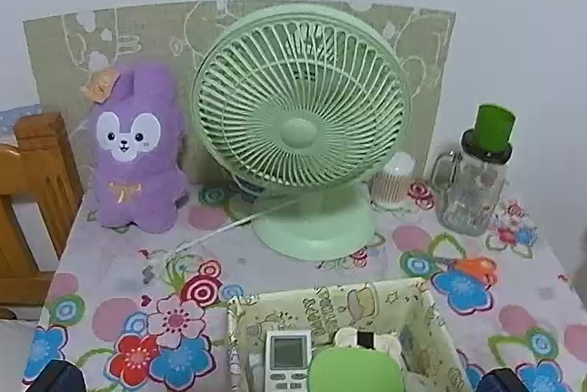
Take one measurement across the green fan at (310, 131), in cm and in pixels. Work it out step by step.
True size ≈ 21.1 cm
Edge pixels: (192, 97), (389, 155)
Size in the image = √((389 − 192)² + (155 − 97)²) = 205 px
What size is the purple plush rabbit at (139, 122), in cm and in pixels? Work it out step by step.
True size ≈ 22.1 cm
Edge pixels: (139, 64), (139, 227)
Size in the image = 227 − 64 = 163 px
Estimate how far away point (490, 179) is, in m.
0.58
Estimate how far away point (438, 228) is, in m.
0.66
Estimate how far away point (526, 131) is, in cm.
70.9
